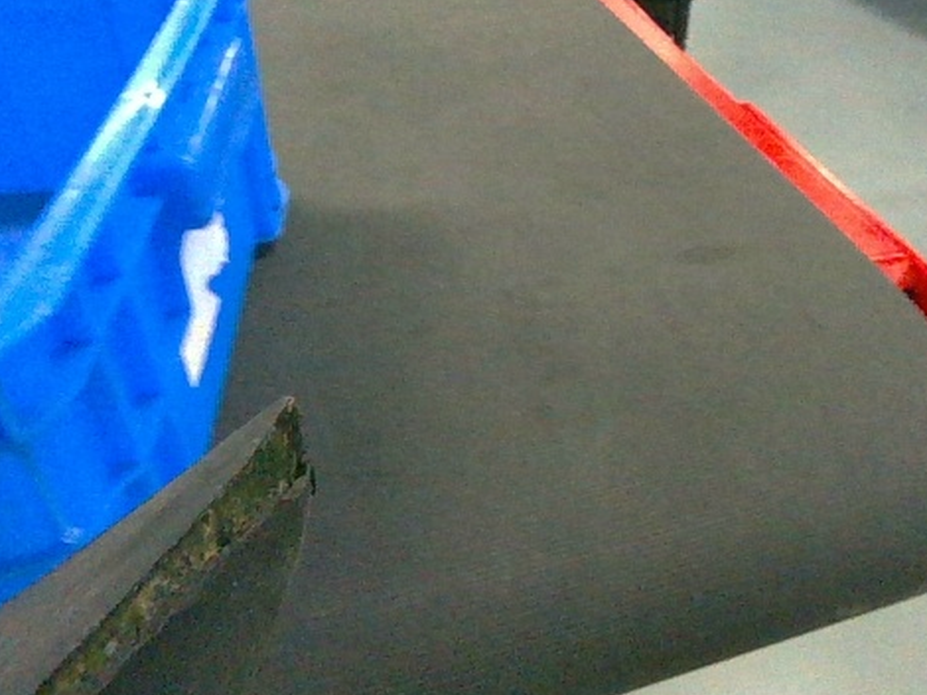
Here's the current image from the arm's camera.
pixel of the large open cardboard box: can't see any large open cardboard box
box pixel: (x=54, y=251)
